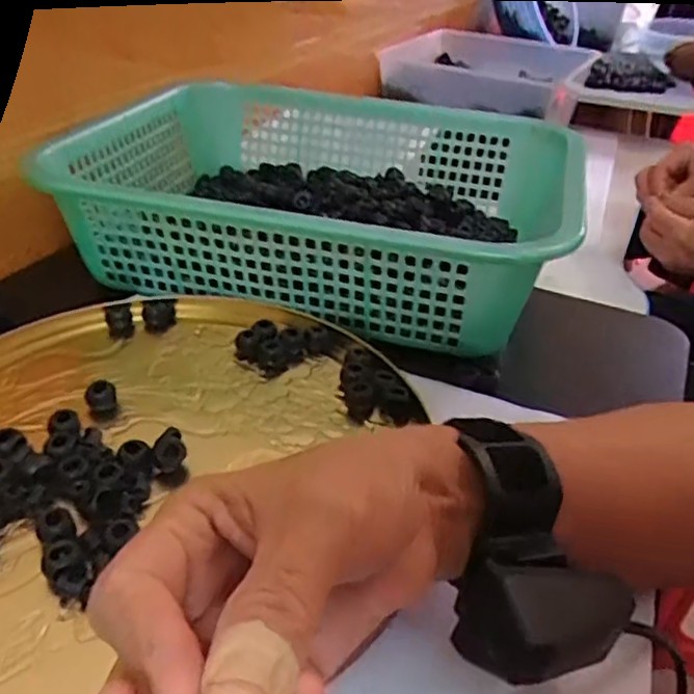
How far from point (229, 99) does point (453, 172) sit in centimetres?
23.9

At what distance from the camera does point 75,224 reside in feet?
1.569

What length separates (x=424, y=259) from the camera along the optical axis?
396 mm

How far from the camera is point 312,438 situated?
371 mm

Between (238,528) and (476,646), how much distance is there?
0.295ft

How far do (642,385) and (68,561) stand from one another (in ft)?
1.605

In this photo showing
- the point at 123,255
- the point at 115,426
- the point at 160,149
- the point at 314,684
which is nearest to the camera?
the point at 314,684

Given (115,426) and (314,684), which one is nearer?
(314,684)

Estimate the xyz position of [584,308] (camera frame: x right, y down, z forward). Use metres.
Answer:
(0.197, -0.032, 0.546)

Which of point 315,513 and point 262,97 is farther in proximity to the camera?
point 262,97

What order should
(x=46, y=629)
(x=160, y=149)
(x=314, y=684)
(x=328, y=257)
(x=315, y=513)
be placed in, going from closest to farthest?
(x=314, y=684)
(x=315, y=513)
(x=46, y=629)
(x=328, y=257)
(x=160, y=149)

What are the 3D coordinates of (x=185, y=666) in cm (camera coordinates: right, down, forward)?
(-3.7, 7.3, 15.0)

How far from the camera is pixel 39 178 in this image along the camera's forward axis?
0.451 m

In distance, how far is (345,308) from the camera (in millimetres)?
451

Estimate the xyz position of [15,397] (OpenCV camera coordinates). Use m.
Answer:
(-0.197, 0.030, 0.390)

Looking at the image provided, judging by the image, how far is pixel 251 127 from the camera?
2.262 feet

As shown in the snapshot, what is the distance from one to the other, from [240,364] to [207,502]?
232mm

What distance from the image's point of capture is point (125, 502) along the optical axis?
0.315 metres

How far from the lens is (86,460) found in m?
0.335

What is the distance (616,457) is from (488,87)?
3.195ft

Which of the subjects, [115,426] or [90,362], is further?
[90,362]

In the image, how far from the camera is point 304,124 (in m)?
0.671

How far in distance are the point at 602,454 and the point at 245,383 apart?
0.715 feet
